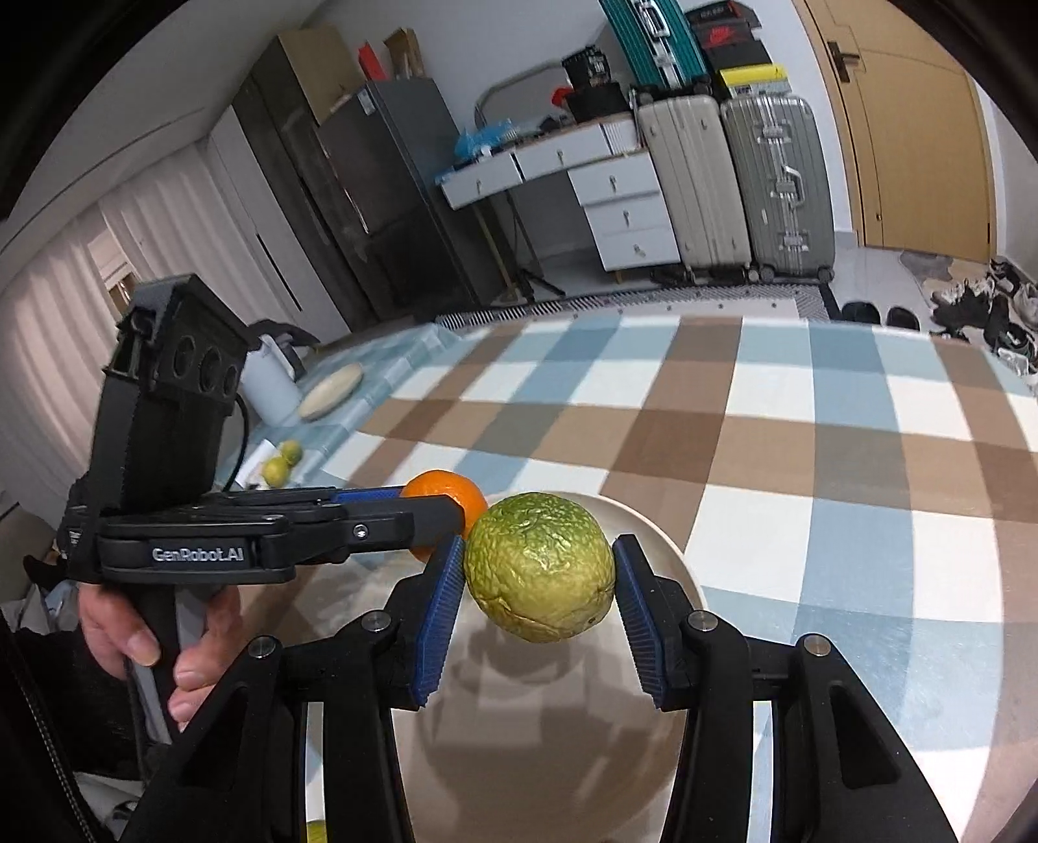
the yellow-green fruit seen at x=538, y=557 - width: 0.042 m.
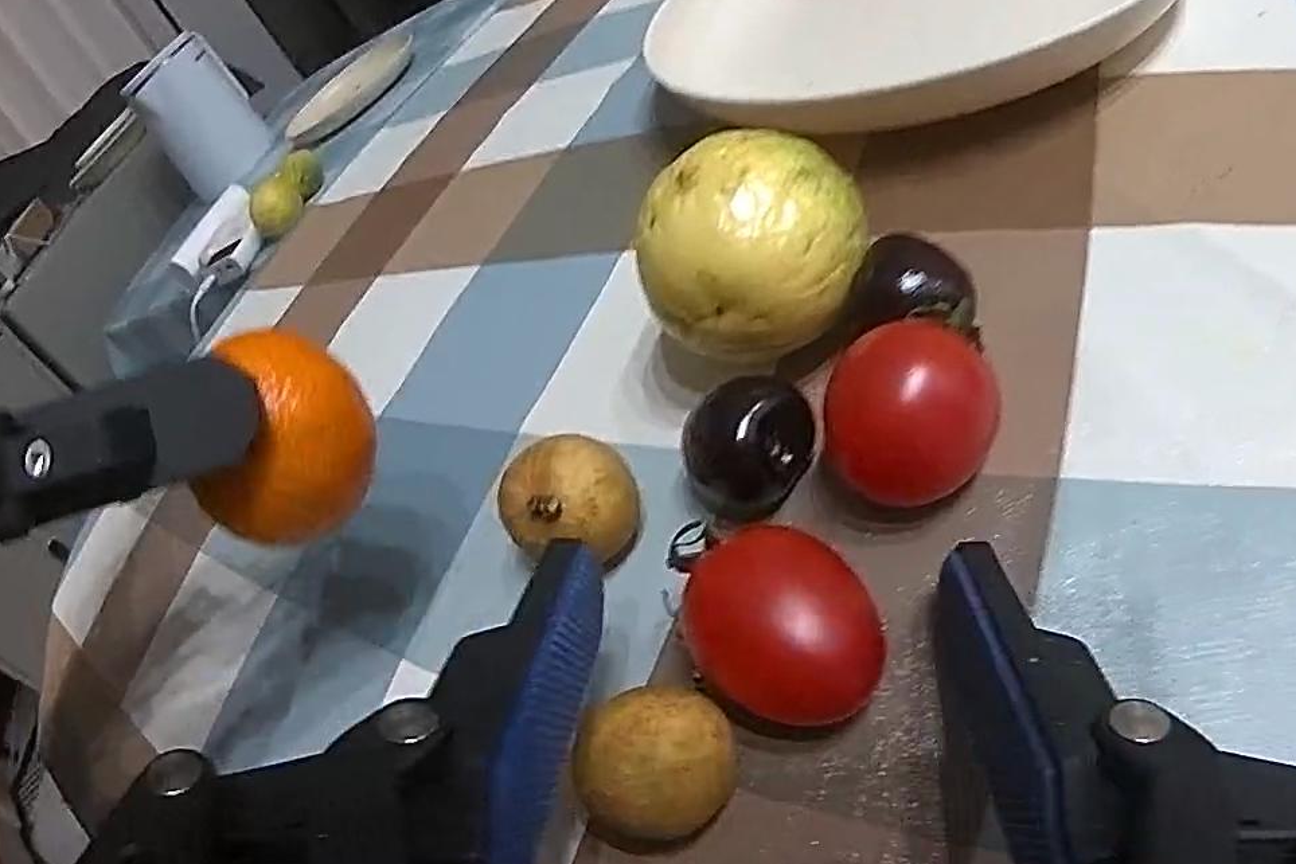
the red tomato seen at x=783, y=630 - width: 0.033 m.
